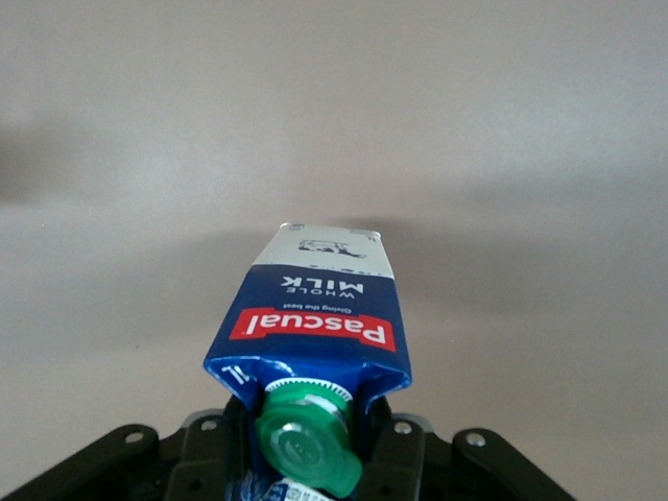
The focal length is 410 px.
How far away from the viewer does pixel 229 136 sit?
0.414 metres

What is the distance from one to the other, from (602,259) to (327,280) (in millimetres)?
411

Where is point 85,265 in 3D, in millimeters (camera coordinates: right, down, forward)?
(-273, 12, 435)

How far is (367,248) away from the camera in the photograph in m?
0.205

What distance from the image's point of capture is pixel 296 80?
1.333 feet

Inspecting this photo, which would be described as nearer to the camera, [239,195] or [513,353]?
[239,195]

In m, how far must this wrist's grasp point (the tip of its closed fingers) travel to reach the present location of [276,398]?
0.047

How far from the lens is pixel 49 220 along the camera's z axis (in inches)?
16.73

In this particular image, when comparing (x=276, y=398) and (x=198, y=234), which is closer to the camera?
(x=276, y=398)

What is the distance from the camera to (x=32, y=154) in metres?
0.412

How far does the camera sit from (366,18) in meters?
0.398

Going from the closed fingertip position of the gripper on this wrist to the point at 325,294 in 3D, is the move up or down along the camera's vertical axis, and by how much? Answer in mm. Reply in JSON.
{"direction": "up", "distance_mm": 47}

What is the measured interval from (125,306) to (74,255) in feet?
0.250

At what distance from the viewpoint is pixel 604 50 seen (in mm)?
409

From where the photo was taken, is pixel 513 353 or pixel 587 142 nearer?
pixel 587 142

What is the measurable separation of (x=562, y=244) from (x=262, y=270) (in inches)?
15.38

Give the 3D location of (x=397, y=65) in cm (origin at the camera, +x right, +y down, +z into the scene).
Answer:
(6.0, -19.1, 40.6)

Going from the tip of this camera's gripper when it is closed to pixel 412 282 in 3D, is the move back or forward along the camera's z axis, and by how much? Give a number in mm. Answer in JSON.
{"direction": "forward", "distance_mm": 282}

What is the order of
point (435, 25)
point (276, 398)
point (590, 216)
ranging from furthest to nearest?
1. point (590, 216)
2. point (435, 25)
3. point (276, 398)

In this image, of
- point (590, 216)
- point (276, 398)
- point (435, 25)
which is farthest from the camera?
point (590, 216)

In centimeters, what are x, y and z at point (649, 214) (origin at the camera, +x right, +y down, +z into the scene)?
(34.2, -4.4, 43.9)

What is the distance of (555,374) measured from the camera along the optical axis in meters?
0.470

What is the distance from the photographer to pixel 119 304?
0.443 metres

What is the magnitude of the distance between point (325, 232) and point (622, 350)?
1.428 feet

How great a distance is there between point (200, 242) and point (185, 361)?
0.456 feet

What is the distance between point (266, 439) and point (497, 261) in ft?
1.253

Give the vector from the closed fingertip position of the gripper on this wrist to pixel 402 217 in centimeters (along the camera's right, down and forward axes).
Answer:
(8.0, -10.2, 27.0)
